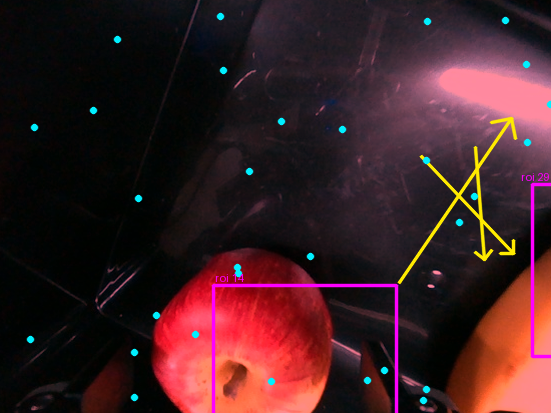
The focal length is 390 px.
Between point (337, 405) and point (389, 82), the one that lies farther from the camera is point (337, 405).
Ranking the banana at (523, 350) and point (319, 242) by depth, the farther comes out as point (319, 242).
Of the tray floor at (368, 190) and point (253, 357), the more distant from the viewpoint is the tray floor at (368, 190).
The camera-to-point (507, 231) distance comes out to seventeen centimetres.
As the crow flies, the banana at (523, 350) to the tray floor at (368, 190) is nine centimetres.
